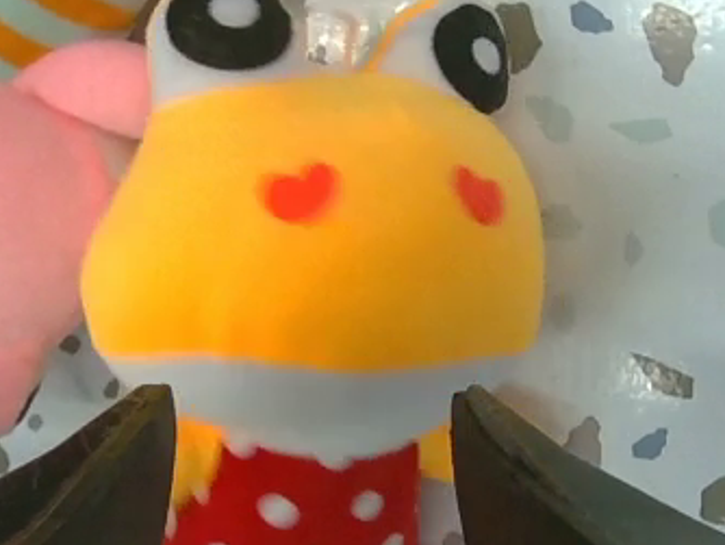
What's the depth to the surface at <669, 124>?
Answer:
22.8 cm
I want to know how far the surface at <370, 381> is from the camera.
Answer:
18.1 cm
depth from camera for the surface at <51, 270>
Answer:
23.5 cm
What's the distance from my viewpoint to the surface at <263, 118>?
Answer:
17.5 cm
